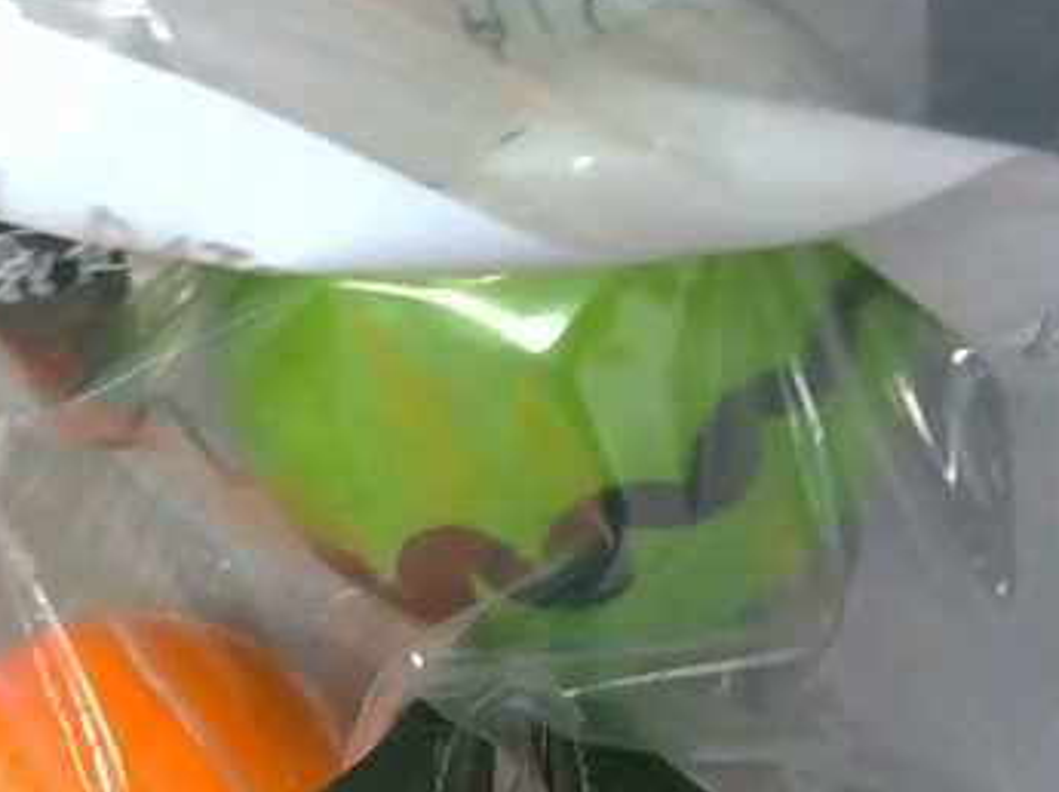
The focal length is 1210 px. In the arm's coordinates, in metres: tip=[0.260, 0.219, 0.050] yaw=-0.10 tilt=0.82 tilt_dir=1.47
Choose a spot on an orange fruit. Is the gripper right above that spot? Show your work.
Orange fruit: pixel (136, 741)
Going straight down, the gripper lands at: (518, 637)
Offset right in the image ≈ -0.044 m
Offset up in the image ≈ -0.004 m
Image right, in the arm's axes = (cos(yaw), sin(yaw)) = (cos(-0.10), sin(-0.10)) = (0.995, -0.100)
Image up, in the arm's axes = (-sin(yaw), cos(yaw)) = (0.100, 0.995)
Move = offset right × image right + offset up × image up = -0.044 × (0.995, -0.100) + (-0.004) × (0.100, 0.995) = (-0.044, 0.000) m
Target = tip + move = (0.260, 0.219) + (-0.044, 0.000) = (0.216, 0.219) m
Length of the move = √((-0.044)² + 0.000²) = 0.044 m
Lined up (within 0.02 m)? 0.044 ≥ 0.02, so no
